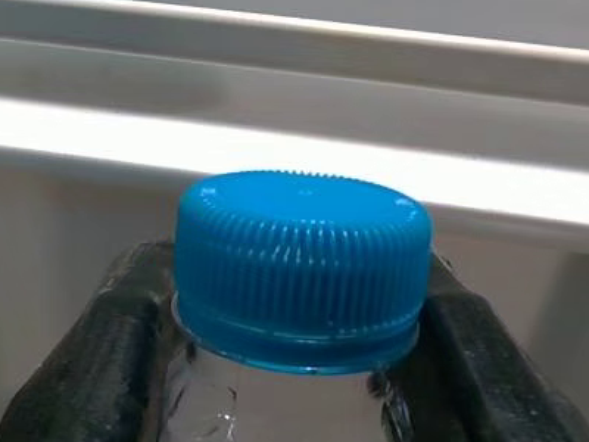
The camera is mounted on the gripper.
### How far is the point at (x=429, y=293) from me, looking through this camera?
The point at (x=429, y=293) has a depth from the camera of 7.8 centimetres.

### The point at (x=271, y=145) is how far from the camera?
The camera is separated from the point at (x=271, y=145) by 20.5 centimetres.

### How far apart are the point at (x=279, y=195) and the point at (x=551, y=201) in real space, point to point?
The distance from the point at (x=279, y=195) to the point at (x=551, y=201) is 15.1 centimetres.

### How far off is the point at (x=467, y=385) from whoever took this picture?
The estimated depth of the point at (x=467, y=385) from the camera is 6.4 centimetres.

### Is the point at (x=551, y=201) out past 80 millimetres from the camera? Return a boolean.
True

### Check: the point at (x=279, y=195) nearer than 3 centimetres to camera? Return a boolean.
False

